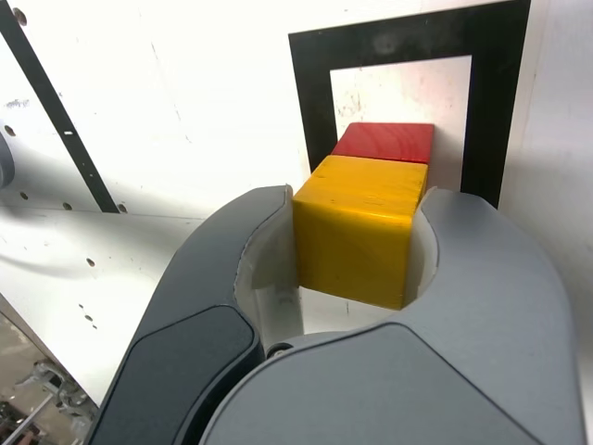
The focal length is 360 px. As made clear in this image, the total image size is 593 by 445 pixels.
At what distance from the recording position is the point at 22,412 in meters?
3.18

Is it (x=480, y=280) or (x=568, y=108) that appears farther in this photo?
(x=568, y=108)

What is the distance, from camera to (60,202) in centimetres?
31.1

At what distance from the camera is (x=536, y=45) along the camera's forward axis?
14.0cm

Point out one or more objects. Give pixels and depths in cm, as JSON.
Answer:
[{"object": "thin straight black strip", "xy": [60, 121], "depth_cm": 25.4}, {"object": "small solid red cube", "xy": [388, 141], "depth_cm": 15.9}, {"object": "small solid yellow cube", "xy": [357, 227], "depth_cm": 11.1}, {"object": "white table", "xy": [186, 103], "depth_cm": 20.9}]

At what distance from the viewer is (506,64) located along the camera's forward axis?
0.481 feet

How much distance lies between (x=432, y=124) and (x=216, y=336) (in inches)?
5.66

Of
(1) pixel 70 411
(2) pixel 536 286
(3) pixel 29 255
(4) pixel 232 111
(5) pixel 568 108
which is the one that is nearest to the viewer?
(2) pixel 536 286

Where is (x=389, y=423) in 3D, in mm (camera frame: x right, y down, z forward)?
(13, 28, 50)

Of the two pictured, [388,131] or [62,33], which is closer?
[388,131]

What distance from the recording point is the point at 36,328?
513mm

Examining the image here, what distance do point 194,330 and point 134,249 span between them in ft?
0.88

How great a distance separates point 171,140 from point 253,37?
8.8cm

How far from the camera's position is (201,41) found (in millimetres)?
185

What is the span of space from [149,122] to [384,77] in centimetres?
14.7

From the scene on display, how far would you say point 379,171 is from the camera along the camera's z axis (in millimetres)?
132

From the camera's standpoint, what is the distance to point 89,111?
0.784 ft

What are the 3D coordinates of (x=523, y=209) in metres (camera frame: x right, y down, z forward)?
(0.114, -0.007, 0.178)
